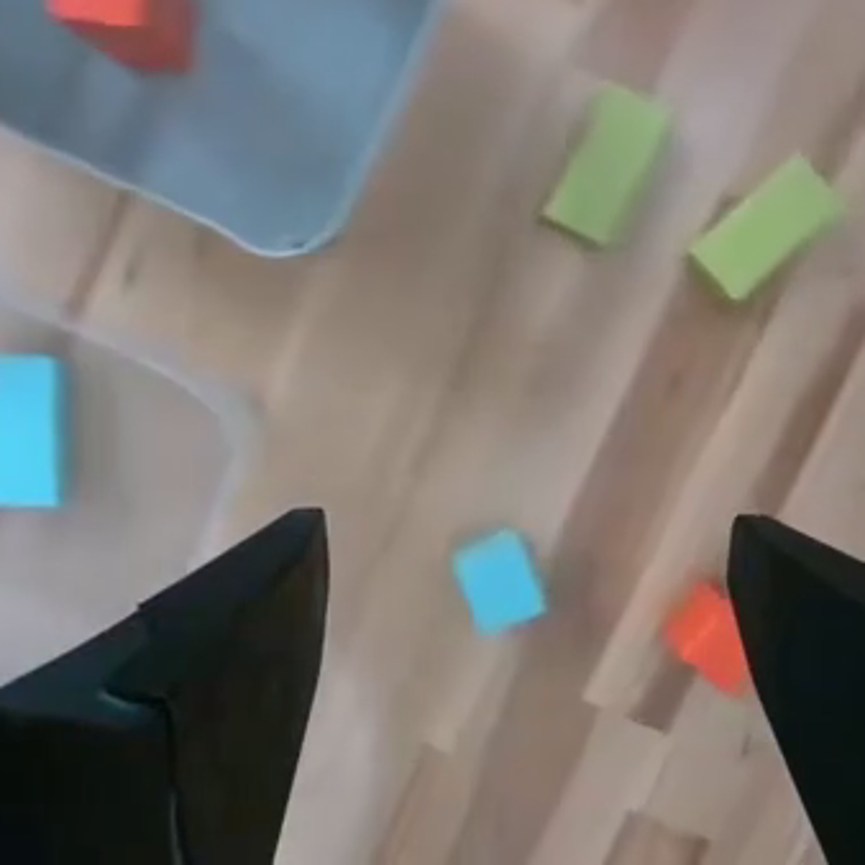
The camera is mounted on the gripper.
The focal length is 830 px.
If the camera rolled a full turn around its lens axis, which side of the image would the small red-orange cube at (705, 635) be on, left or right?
right
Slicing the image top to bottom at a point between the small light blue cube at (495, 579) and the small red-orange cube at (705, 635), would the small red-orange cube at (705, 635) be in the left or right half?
right
